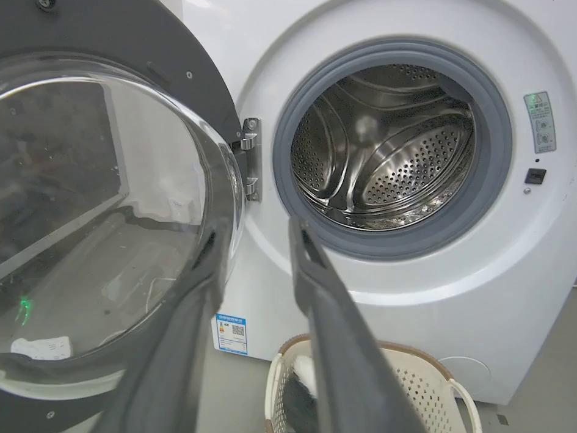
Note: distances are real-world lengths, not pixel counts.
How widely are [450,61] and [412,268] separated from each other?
1.031ft

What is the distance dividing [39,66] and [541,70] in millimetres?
530

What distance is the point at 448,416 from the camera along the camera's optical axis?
0.481m

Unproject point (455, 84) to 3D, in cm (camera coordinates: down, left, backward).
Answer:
(-17.7, -22.4, -40.5)

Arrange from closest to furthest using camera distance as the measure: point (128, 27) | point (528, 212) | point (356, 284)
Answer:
point (128, 27) < point (528, 212) < point (356, 284)

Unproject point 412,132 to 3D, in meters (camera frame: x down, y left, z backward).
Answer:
(-0.209, -0.305, -0.754)

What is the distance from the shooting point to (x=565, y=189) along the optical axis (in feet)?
1.347

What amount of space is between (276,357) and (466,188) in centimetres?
40.9

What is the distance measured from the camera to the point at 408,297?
20.91 inches

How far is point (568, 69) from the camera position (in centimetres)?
35.0

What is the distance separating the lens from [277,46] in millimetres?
404

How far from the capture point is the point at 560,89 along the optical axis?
37.1 centimetres

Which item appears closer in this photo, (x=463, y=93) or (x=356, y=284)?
(x=463, y=93)

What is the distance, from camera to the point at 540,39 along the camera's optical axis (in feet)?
1.142

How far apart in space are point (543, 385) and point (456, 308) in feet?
1.236

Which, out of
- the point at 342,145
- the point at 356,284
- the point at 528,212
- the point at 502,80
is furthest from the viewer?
the point at 342,145

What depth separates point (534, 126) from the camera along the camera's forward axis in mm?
397

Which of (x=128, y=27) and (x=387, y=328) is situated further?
(x=387, y=328)

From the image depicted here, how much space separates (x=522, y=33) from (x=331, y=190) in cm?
55.7

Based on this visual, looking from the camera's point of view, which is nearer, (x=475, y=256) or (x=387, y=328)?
(x=475, y=256)

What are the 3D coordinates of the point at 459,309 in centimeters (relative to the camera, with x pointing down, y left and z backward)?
(15.3, -28.1, -51.1)

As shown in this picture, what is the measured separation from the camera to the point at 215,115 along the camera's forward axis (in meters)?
0.370

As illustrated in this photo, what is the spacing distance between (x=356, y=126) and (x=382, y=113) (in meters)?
0.071
